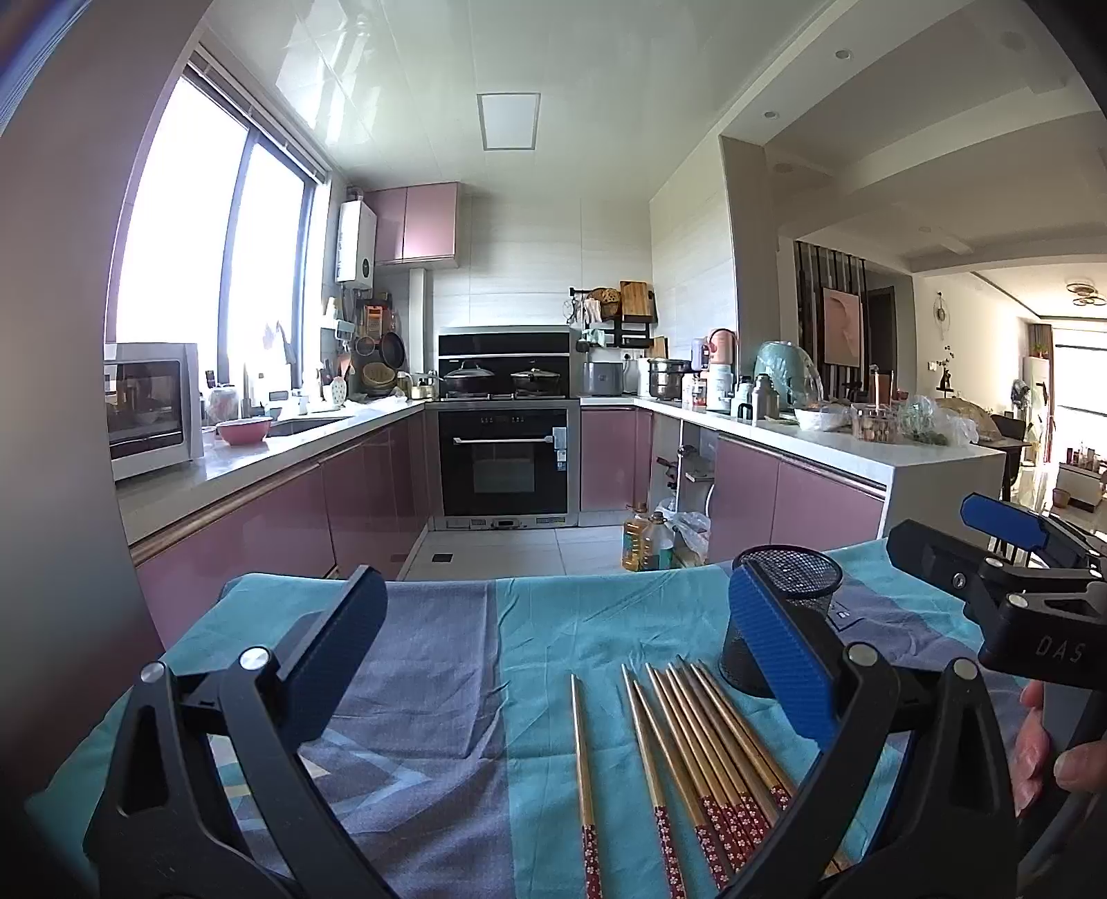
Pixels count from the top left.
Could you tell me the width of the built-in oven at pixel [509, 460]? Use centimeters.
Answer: About 87.1 centimeters
